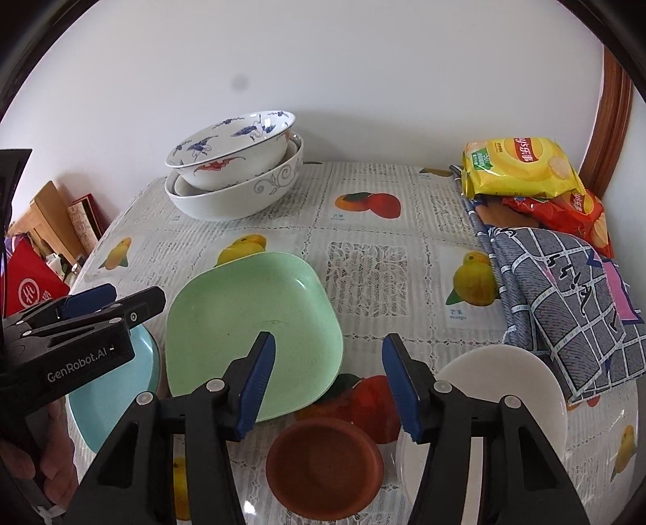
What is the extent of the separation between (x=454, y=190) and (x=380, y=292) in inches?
8.95

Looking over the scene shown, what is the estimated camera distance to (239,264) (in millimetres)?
223

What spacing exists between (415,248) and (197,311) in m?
0.231

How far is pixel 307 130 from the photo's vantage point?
362 mm

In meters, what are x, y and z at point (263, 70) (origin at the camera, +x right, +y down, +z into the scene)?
(-0.102, -0.321, 0.282)

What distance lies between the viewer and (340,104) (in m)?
0.322

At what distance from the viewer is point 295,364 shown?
19.0 centimetres

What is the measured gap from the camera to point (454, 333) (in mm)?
194

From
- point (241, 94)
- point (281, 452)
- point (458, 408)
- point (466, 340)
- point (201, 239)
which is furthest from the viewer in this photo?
point (241, 94)

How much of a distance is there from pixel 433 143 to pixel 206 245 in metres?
0.380

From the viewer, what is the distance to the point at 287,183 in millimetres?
276

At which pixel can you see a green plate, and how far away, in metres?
[250,323], 0.214 metres

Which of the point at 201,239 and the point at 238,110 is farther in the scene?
the point at 238,110

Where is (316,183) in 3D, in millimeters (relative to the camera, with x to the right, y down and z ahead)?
(-17, -135, 347)

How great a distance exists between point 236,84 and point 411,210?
0.345 m

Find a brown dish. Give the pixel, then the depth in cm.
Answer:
(323, 464), 12.8 cm

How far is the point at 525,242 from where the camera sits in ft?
0.629

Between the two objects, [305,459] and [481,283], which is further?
[481,283]

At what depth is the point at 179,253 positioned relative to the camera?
0.908 feet
